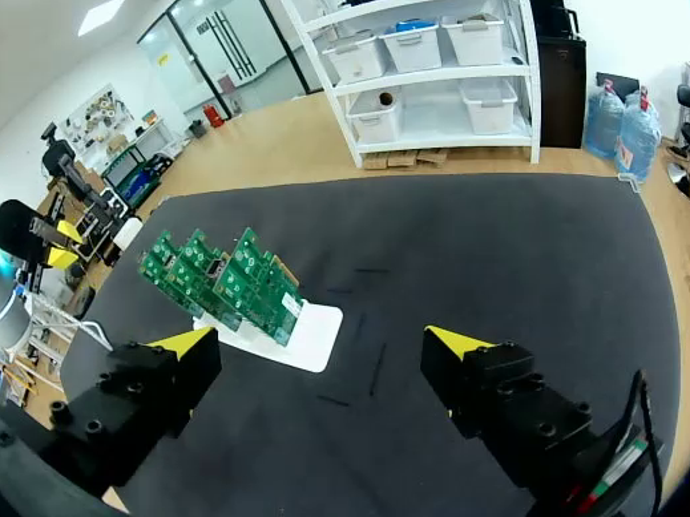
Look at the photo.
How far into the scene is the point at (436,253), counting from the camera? ~32.4 centimeters
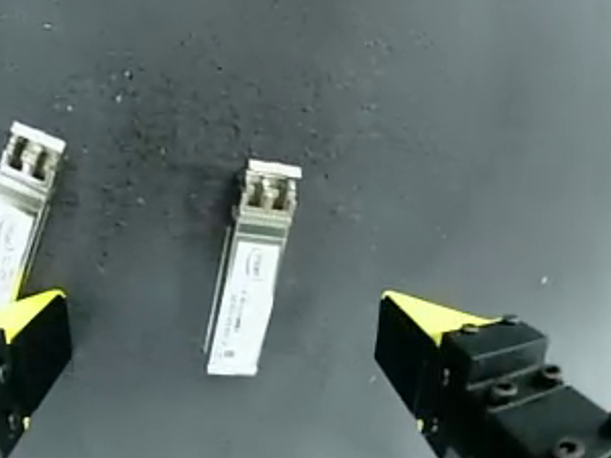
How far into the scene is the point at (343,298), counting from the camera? ~13.1 centimeters
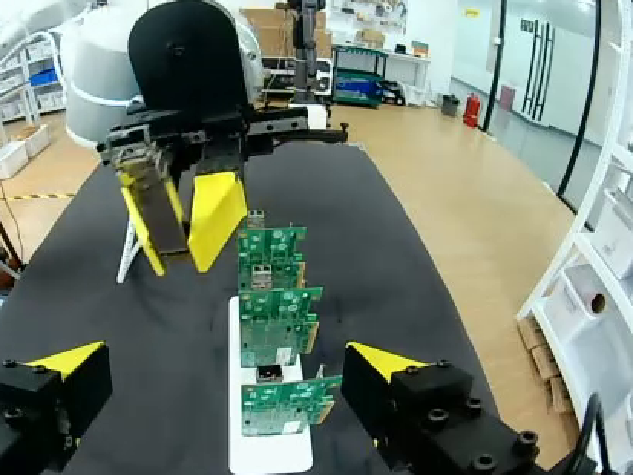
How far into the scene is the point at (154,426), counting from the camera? ~25.6 centimeters
